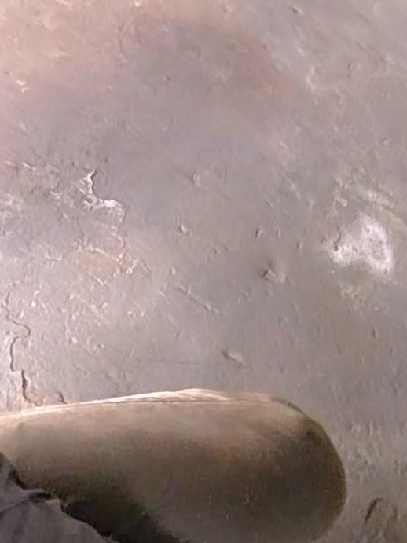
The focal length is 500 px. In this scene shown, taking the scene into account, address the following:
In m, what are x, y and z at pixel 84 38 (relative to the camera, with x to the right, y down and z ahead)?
(-0.232, -0.460, 1.084)

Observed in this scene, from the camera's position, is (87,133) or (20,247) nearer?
(20,247)

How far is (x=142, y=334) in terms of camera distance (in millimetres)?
759

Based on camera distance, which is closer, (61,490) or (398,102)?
(61,490)

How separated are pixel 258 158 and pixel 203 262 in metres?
0.233

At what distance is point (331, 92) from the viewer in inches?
39.08

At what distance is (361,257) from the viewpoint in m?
0.830

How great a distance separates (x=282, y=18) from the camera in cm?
111.6

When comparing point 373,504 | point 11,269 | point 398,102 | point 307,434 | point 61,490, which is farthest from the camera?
point 398,102

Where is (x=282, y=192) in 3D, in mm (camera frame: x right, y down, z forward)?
(141, -133, 882)

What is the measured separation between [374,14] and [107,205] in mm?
733

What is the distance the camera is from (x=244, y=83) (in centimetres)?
101.6

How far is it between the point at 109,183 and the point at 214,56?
1.183 feet

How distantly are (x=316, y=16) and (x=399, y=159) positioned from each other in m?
0.402

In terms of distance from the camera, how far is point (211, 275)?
807 millimetres

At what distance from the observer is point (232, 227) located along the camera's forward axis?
0.850m

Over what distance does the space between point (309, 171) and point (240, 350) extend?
1.190 ft

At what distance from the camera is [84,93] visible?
3.352 feet

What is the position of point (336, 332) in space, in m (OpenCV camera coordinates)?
(0.207, 0.096, 0.753)

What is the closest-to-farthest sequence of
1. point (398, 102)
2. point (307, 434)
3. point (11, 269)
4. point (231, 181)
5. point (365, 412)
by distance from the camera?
point (307, 434), point (365, 412), point (11, 269), point (231, 181), point (398, 102)

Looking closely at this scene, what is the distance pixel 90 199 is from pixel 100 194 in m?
0.019

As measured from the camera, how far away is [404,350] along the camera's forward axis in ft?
2.426
